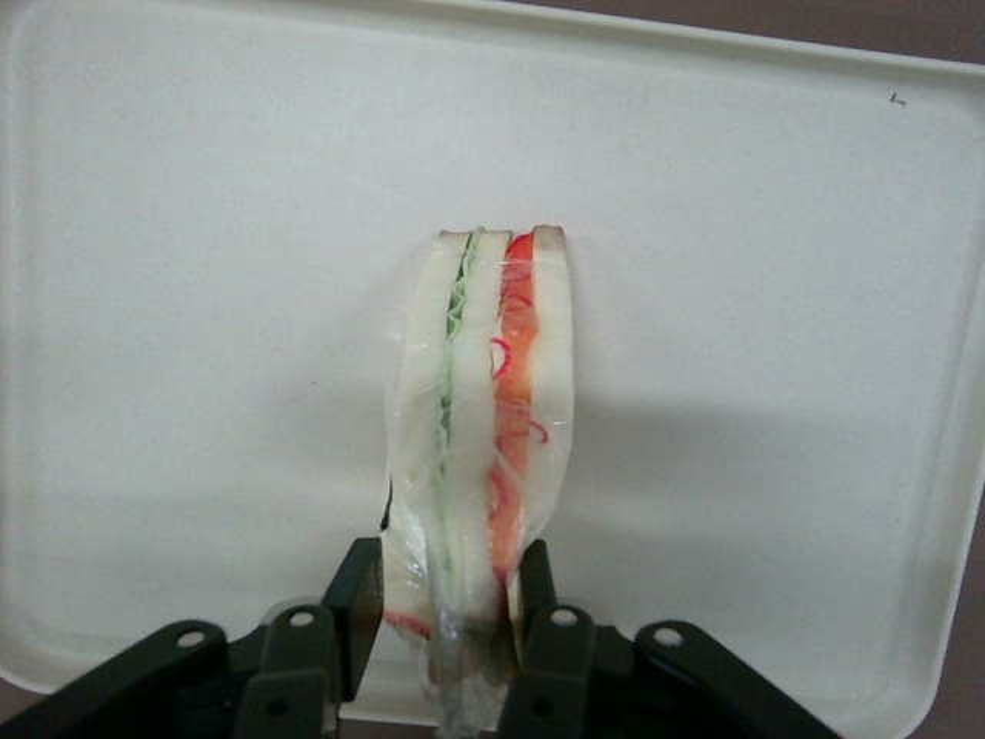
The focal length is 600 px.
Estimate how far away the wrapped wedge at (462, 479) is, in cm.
15.7
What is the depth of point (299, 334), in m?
0.223
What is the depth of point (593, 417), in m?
0.228
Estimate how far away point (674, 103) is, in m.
0.214
